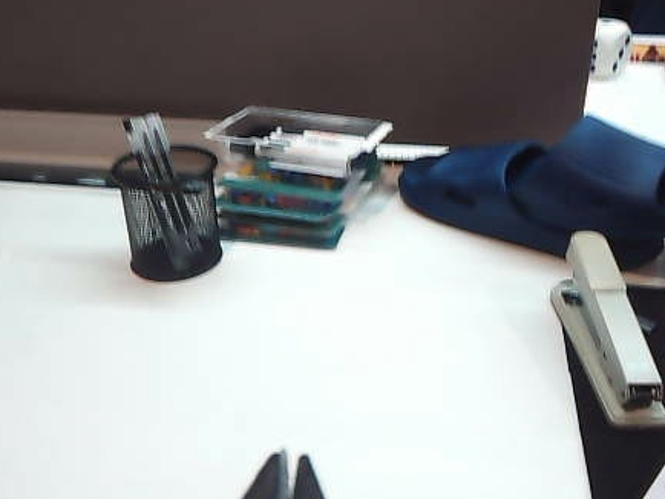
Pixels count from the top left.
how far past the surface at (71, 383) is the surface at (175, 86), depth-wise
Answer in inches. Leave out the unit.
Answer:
13.7
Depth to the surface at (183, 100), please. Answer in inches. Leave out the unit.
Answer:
34.2
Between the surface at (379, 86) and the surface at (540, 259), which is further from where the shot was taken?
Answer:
surface at (379, 86)
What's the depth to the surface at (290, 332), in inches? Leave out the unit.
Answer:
21.8
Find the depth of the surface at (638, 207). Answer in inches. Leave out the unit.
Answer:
22.7
